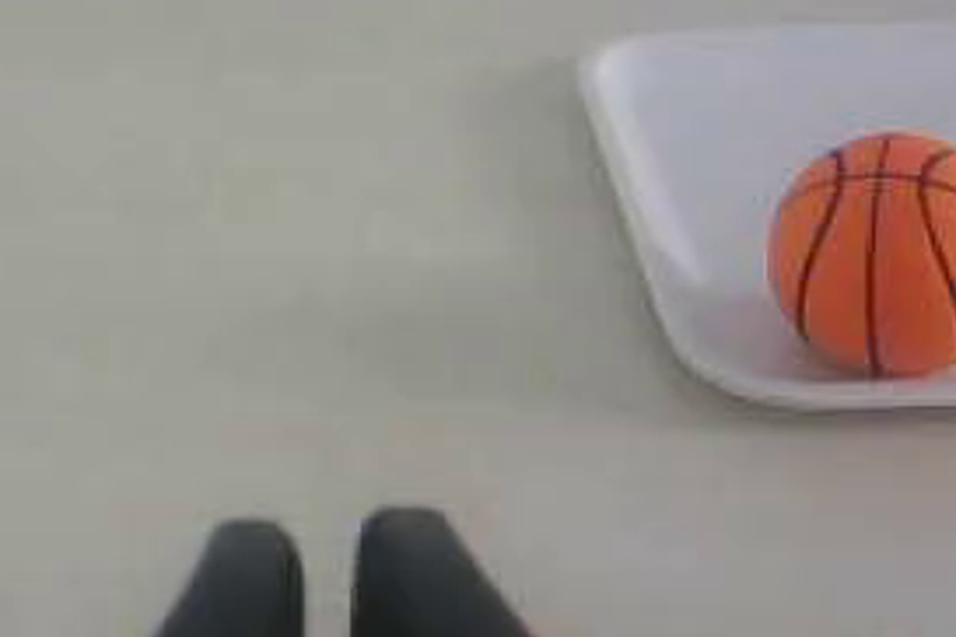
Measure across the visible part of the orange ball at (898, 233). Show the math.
Actual size ~ 5.8 cm
Endpoints: (898, 134), (898, 376)
Size in pixels = 376 - 134 = 242 px
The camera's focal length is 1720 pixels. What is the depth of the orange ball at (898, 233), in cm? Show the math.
Depth = focal length * actual size / size in pixels = 1720 * 5.8 / 242 = 41.2 cm
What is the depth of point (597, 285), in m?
0.47
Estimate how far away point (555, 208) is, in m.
0.51
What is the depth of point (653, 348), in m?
0.45
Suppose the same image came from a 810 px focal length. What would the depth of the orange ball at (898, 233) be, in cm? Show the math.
Depth = focal length * actual size / size in pixels = 810 * 5.8 / 242 = 19.4 cm
